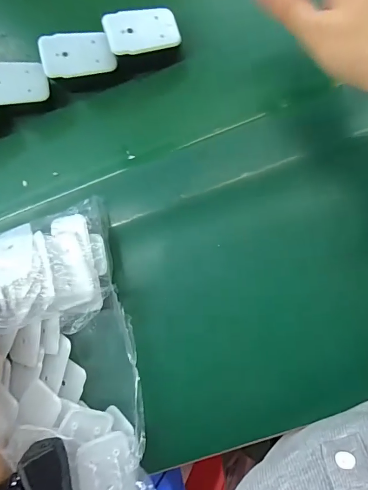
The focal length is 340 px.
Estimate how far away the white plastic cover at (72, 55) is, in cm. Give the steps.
Edge pixels: (41, 63), (113, 53)
Physical size ≈ 7.1 cm
Apparent size = √((113 − 41)² + (63 − 53)²) = 73 px
Distance = focal length × physical size ÷ apparent size = 340 × 7.1 ÷ 73 = 33.1 cm
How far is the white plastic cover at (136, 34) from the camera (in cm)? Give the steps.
Edge pixels: (106, 38), (177, 24)
Physical size ≈ 6.9 cm
Apparent size = √((177 − 106)² + (38 − 24)²) = 72 px
Distance = focal length × physical size ÷ apparent size = 340 × 6.9 ÷ 72 = 32.6 cm
